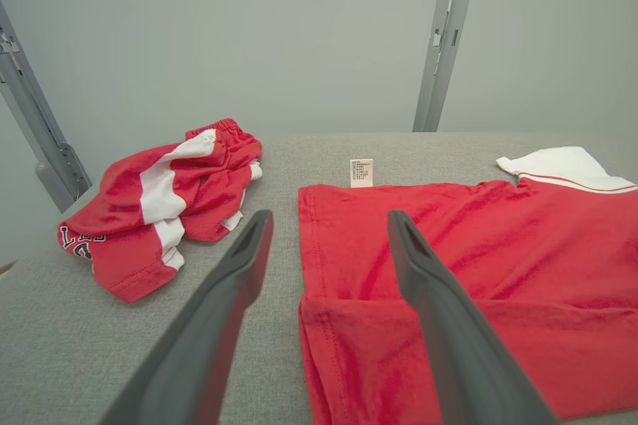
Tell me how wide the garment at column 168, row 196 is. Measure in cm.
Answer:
The garment at column 168, row 196: about 10.0 cm.
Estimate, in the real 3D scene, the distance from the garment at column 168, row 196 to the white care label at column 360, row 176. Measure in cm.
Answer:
Best guess: 19.4 cm.
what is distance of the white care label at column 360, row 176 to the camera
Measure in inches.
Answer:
I'd say 12.6 in.
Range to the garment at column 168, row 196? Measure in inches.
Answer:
The garment at column 168, row 196 sits about 10.1 in away.
